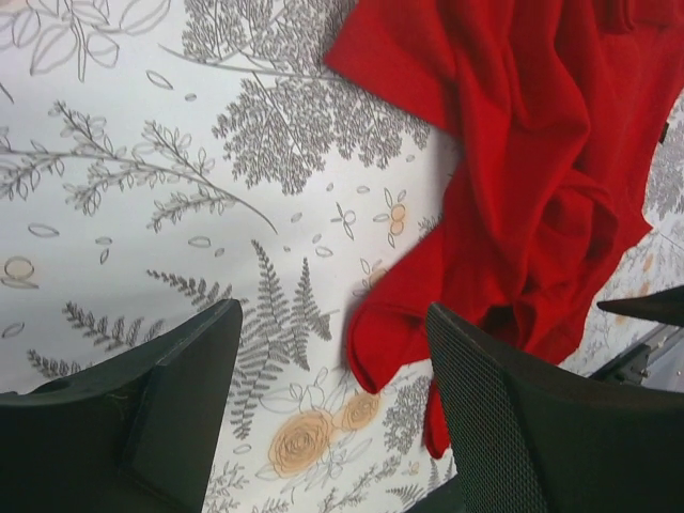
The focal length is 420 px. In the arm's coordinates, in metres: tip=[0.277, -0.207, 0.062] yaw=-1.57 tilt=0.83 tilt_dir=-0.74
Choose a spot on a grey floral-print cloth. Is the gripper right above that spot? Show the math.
Grey floral-print cloth: pixel (190, 166)
Where the gripper would land: (267, 274)
Gap right in the image ≈ -0.029 m
Gap up in the image ≈ 0.049 m
Image right, in the arm's axes = (cos(yaw), sin(yaw)) = (cos(-1.57), sin(-1.57)) = (0.001, -1.000)
Image up, in the arm's axes = (-sin(yaw), cos(yaw)) = (1.000, 0.001)
Move = gap right · image right + gap up · image up = -0.029 · (0.001, -1.000) + 0.049 · (1.000, 0.001) = (0.049, 0.029) m
New position = tip + move = (0.277, -0.207) + (0.049, 0.029) = (0.326, -0.178) m
Length of the move = √(0.049² + 0.029²) = 0.057 m
Lined up (within 0.02 m)? 0.057 ≥ 0.02, so no
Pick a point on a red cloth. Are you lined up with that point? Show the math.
Red cloth: pixel (557, 91)
Where the gripper would land: (267, 274)
Gap right in the image ≈ 0.139 m
Gap up in the image ≈ 0.080 m
Image right, in the arm's axes = (cos(yaw), sin(yaw)) = (cos(-1.57), sin(-1.57)) = (0.001, -1.000)
Image up, in the arm's axes = (-sin(yaw), cos(yaw)) = (1.000, 0.001)
Move = gap right · image right + gap up · image up = 0.139 · (0.001, -1.000) + 0.080 · (1.000, 0.001) = (0.080, -0.139) m
New position = tip + move = (0.277, -0.207) + (0.080, -0.139) = (0.357, -0.346) m
Length of the move = √(0.080² + (-0.139)²) = 0.160 m
Lined up (within 0.02 m)? 0.160 ≥ 0.02, so no
